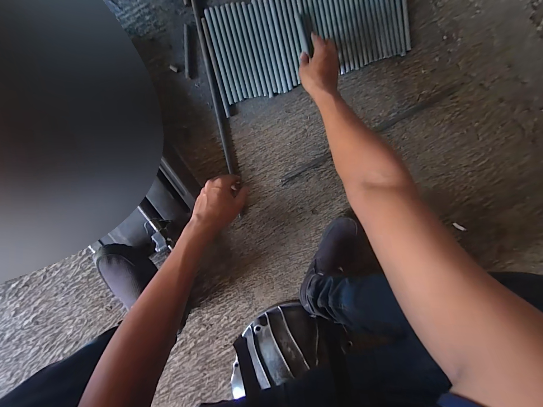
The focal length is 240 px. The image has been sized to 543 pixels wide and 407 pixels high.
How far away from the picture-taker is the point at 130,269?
0.492 meters

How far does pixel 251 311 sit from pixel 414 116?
0.669m

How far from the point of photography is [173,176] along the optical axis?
1.676 feet

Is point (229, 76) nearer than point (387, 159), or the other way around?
point (387, 159)

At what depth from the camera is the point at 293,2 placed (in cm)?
53.4

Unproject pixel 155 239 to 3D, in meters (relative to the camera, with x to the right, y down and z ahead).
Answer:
(-0.231, 0.072, 0.473)

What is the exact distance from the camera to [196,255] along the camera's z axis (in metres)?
0.348

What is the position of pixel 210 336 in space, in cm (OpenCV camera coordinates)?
(-16.7, 36.4, 65.1)

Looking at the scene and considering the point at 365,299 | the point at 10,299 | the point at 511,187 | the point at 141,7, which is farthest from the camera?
the point at 511,187

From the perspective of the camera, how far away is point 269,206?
614 mm

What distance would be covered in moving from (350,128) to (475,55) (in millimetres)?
519

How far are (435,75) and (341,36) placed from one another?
0.261 m

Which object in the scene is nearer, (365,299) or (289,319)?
(365,299)

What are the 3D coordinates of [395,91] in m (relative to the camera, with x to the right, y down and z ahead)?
(0.309, -0.279, 0.596)

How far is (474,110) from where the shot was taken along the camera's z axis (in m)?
0.629

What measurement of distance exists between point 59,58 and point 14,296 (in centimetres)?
57.4

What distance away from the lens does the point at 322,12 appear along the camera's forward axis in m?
0.542

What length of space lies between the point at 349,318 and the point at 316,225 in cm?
24.3

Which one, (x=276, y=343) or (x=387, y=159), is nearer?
(x=387, y=159)

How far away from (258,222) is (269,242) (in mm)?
61

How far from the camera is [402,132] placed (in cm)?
61.4

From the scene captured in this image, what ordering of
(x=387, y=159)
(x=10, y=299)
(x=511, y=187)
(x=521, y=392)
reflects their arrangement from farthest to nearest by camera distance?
(x=511, y=187) > (x=10, y=299) > (x=387, y=159) > (x=521, y=392)

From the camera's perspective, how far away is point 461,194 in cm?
65.4
